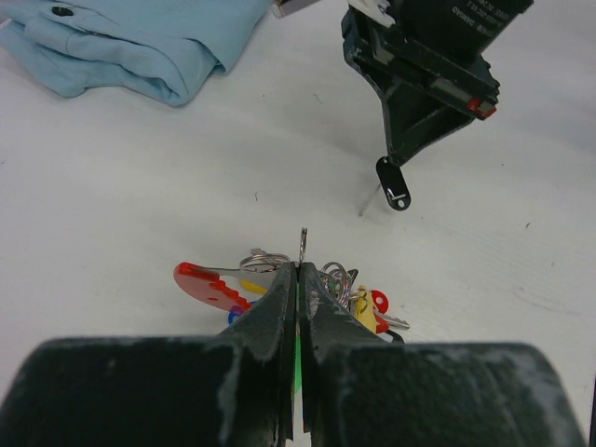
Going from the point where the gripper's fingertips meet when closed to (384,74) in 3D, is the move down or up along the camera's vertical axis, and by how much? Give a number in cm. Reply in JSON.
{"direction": "up", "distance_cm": 11.1}

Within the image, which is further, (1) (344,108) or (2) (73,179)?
(1) (344,108)

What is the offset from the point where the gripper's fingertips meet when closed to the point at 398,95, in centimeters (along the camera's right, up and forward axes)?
(6.4, 10.3, 8.9)

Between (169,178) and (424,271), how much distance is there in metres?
0.244

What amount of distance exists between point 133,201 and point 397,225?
23.8 centimetres

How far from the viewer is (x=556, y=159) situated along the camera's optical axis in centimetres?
36.2

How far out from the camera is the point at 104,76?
0.381 m

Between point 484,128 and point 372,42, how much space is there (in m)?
0.232

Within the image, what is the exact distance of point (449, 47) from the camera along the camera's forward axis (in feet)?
0.663

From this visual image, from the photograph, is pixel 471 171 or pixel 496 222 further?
pixel 471 171

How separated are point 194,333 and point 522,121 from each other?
1.265 ft

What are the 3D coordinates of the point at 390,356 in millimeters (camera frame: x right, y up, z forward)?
(8, -12, 34)

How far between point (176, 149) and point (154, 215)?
7.4 cm

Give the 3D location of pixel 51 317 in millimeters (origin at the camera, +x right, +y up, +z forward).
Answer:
(-196, -73, 279)

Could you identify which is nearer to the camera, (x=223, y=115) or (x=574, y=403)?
(x=574, y=403)

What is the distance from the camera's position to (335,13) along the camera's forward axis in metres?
0.453

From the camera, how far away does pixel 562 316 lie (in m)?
0.292

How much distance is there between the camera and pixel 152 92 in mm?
373

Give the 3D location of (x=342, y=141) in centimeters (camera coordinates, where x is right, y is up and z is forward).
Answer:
(3.8, 8.2, 36.3)

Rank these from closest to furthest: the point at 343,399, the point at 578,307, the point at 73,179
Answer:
1. the point at 343,399
2. the point at 578,307
3. the point at 73,179

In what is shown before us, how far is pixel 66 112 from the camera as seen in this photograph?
373 mm

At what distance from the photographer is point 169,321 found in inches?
11.04

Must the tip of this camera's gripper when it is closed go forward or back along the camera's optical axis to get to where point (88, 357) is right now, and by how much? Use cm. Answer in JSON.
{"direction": "back", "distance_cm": 11.5}

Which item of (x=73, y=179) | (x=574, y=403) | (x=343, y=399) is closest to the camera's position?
(x=343, y=399)

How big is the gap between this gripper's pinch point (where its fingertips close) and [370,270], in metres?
0.166

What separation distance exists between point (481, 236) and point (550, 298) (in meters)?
0.073

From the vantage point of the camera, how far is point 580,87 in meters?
0.409
